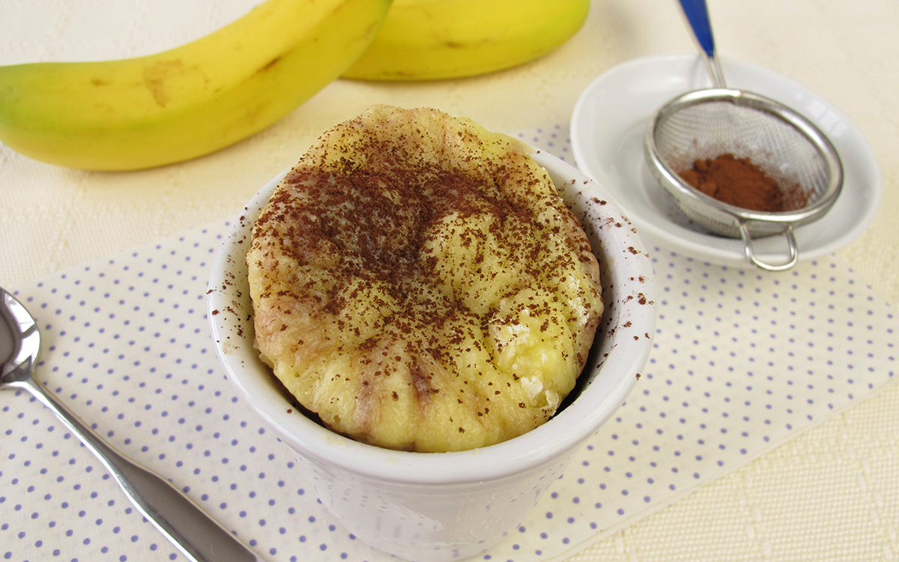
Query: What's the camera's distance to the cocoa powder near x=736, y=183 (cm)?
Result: 28 centimetres
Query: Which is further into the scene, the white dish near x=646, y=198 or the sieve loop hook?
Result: the white dish
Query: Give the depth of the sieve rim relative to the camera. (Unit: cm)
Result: 30 centimetres
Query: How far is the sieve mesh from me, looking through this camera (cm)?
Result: 30 centimetres
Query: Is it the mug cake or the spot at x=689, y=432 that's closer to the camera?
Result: the mug cake
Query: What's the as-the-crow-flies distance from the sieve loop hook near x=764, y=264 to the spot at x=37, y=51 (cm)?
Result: 28 centimetres
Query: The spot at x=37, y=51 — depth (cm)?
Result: 32 centimetres
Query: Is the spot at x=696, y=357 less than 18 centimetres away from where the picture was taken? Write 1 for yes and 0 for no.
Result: 0
